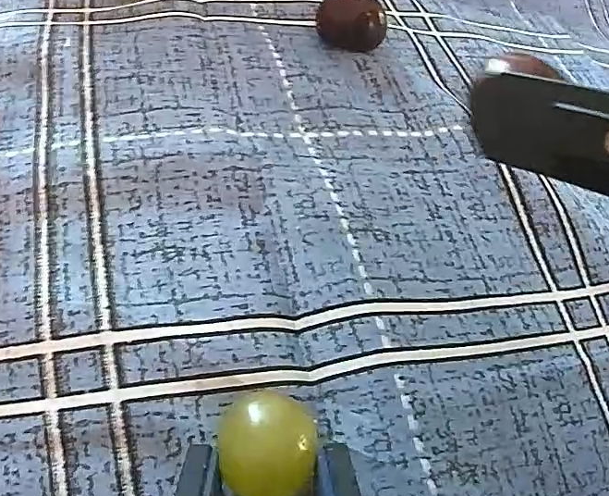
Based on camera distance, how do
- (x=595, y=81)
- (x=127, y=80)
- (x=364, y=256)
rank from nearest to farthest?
(x=364, y=256) < (x=127, y=80) < (x=595, y=81)

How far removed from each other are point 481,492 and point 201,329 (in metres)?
0.08

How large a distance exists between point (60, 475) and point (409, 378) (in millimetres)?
91

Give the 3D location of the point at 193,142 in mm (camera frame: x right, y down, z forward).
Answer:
(-35, -34, 177)

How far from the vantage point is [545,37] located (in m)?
0.28

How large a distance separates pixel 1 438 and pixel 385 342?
0.333 ft

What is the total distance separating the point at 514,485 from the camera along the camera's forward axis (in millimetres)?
134

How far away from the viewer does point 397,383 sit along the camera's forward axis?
144 mm

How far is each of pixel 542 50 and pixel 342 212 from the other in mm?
178

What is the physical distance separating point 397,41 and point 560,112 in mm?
159

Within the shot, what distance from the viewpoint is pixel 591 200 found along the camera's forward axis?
0.21 meters

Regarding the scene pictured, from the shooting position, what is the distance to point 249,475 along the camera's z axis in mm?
110

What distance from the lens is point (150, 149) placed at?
0.17m

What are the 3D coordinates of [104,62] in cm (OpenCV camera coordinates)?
(-7.1, -6.9, 19.2)

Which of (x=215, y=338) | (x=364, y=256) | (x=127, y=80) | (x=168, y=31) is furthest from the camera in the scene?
(x=168, y=31)

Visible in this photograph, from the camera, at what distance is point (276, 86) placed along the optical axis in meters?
0.20

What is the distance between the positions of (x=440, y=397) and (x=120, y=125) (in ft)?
0.42

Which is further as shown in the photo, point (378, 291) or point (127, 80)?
point (127, 80)

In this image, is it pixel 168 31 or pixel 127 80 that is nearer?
pixel 127 80

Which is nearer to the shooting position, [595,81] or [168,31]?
[168,31]

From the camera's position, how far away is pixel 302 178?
17.8 centimetres

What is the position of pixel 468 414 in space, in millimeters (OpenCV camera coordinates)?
(44, 43, 143)

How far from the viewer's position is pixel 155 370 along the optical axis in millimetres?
133
